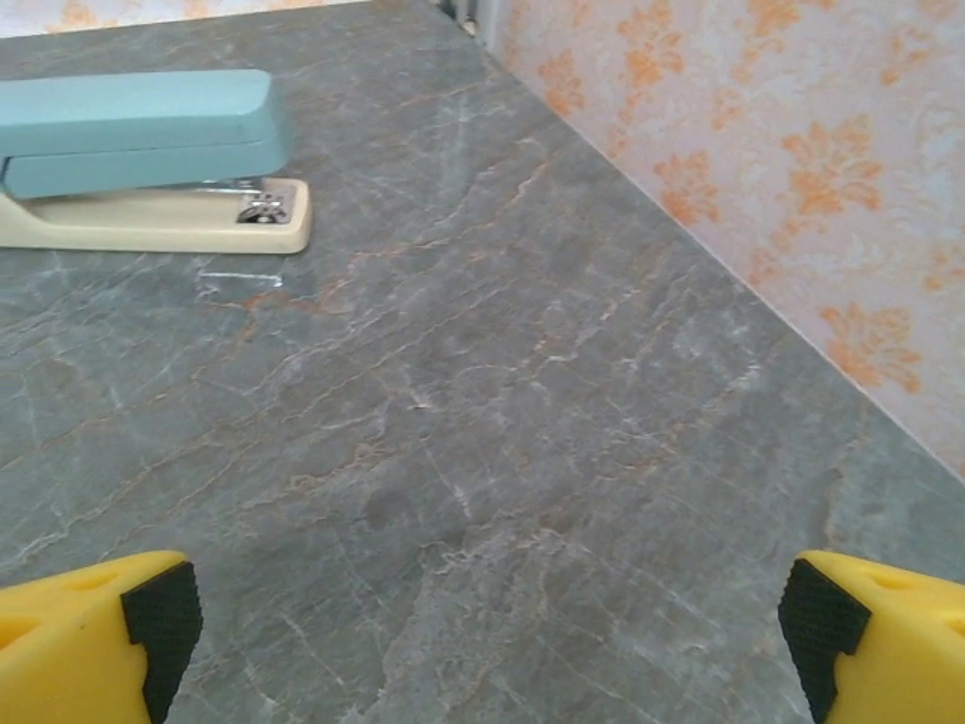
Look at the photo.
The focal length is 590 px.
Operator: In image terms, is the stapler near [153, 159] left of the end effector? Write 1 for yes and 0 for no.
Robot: 1
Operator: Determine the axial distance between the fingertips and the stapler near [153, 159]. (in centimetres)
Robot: Close to 15.8 centimetres.
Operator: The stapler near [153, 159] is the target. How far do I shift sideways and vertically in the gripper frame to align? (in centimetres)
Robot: You'd move 12.5 centimetres to the left and 4.4 centimetres up.
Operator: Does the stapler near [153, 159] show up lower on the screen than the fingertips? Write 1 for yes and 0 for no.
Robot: 0.
